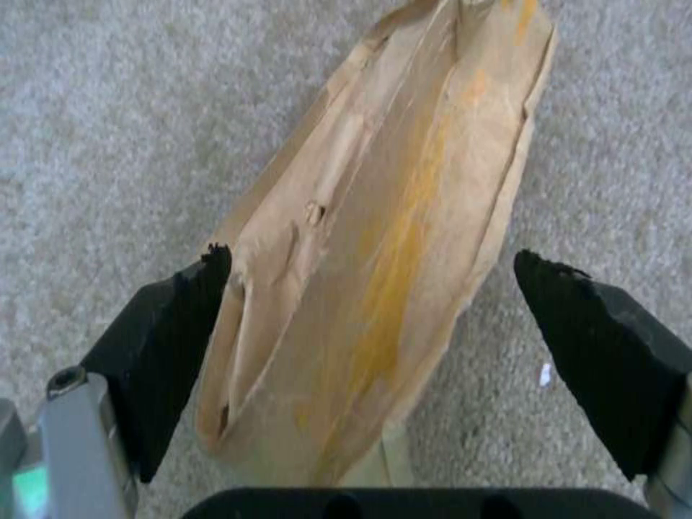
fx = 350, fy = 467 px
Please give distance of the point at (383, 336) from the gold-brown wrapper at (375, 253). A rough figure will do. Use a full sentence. The 3D distance between the point at (383, 336) and the gold-brown wrapper at (375, 253) comes to 2 centimeters.
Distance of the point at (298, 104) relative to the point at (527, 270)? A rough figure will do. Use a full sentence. The Euclidean distance from the point at (527, 270) to the point at (298, 104) measures 11 centimeters.
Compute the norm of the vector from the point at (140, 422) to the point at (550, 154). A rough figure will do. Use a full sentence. The distance from the point at (140, 422) to the point at (550, 154) is 18 centimeters.
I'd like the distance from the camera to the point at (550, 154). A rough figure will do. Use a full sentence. Relative to the camera, the point at (550, 154) sits at a depth of 17 centimeters.
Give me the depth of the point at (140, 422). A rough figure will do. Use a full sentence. The point at (140, 422) lies at roughly 7 centimeters from the camera.
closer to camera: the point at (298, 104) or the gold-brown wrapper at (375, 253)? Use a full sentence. Of the point at (298, 104) and the gold-brown wrapper at (375, 253), the camera is closer to the gold-brown wrapper at (375, 253).
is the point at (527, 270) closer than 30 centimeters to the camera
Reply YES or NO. YES
